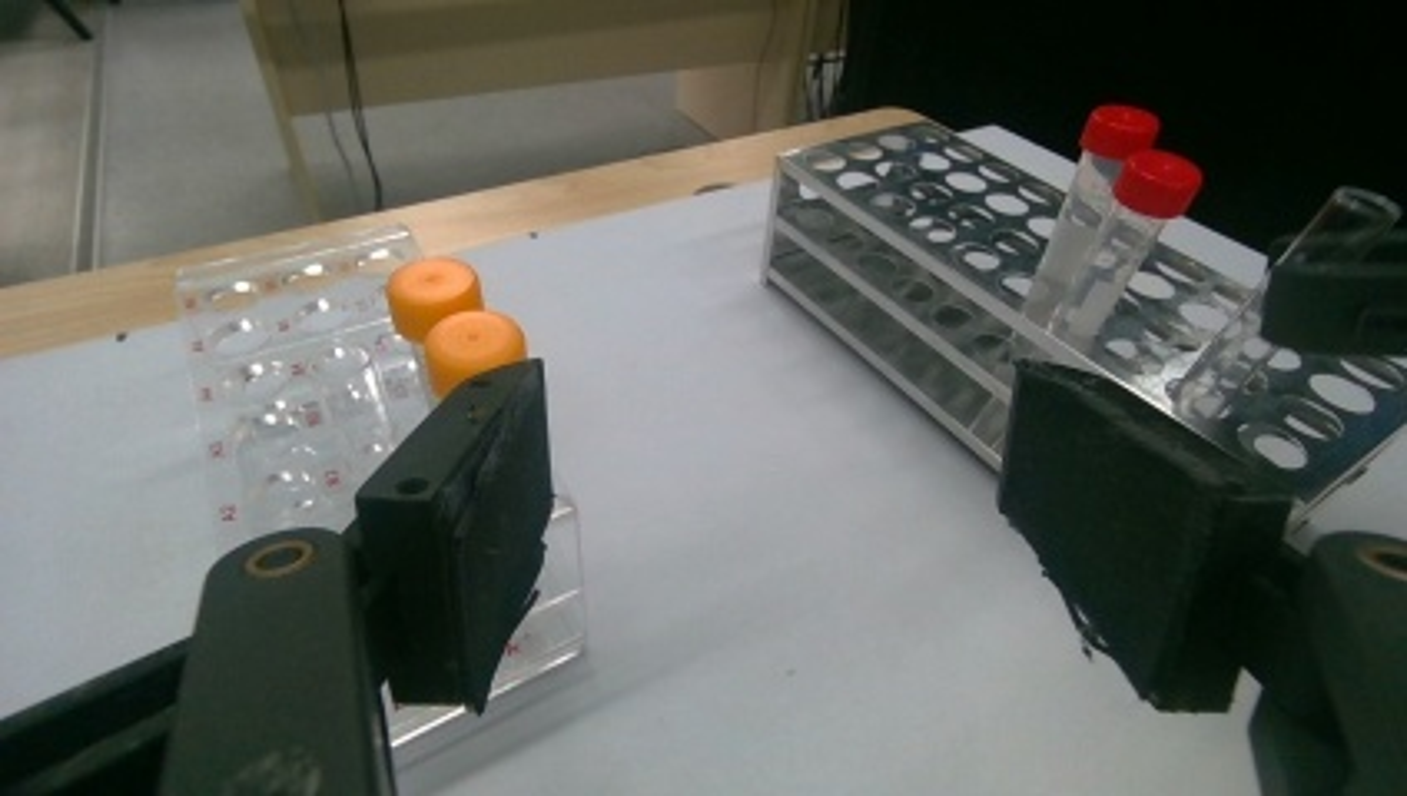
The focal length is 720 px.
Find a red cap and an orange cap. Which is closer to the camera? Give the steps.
Red cap: pixel (1119, 124), depth ≈ 23.2 cm
Orange cap: pixel (433, 286), depth ≈ 16.3 cm
Depths: 16.3 < 23.2
Answer: orange cap
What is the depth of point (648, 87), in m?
2.451
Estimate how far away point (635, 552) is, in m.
0.258
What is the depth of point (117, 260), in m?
1.542
